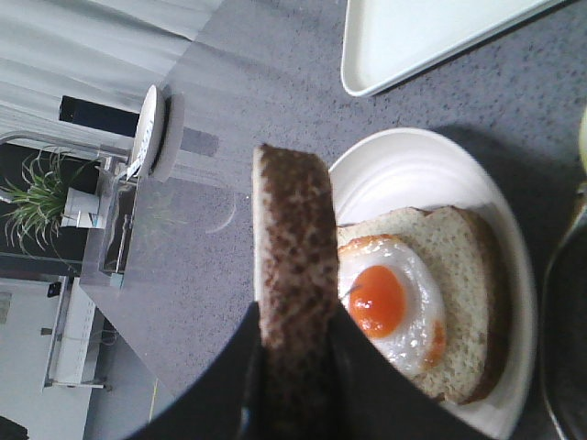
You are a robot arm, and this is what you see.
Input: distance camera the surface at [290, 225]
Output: 95 millimeters
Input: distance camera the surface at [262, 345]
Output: 91 millimeters
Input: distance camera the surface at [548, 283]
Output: 184 millimeters
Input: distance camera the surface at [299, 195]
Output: 98 millimeters
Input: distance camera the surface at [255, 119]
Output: 523 millimeters
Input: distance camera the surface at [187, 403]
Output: 72 millimeters
